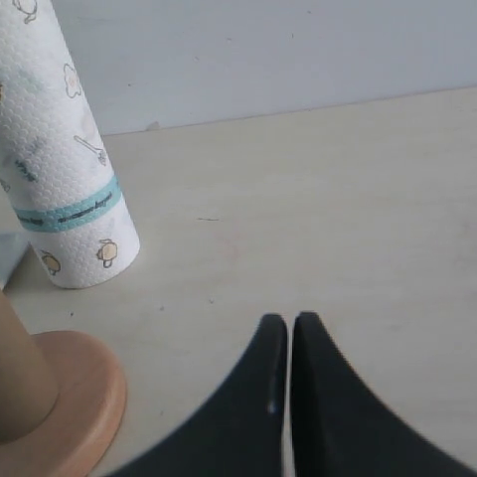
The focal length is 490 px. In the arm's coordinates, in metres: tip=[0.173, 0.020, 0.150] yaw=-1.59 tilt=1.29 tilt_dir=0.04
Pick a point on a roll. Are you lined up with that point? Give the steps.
Roll: at (52, 169)
Where the gripper would land if it went straight down: below the picture
Gap right in the picture ≈ -0.193 m
Gap up in the picture ≈ 0.242 m
Picture right, in the arm's axes = (cos(yaw), sin(yaw)) = (cos(-1.59), sin(-1.59)) = (-0.019, -1.000)
Picture up, in the arm's axes = (-sin(yaw), cos(yaw)) = (1.000, -0.019)
Move = gap right * picture right + gap up * picture up = -0.193 * (-0.019, -1.000) + 0.242 * (1.000, -0.019) = (0.246, 0.188) m
Goal = tip + move = (0.173, 0.020) + (0.246, 0.188) = (0.419, 0.208) m
Length of the move = sqrt(0.246^2 + 0.188^2) = 0.310 m
Lined up (within 0.02 m)? 0.310 >= 0.02, so no
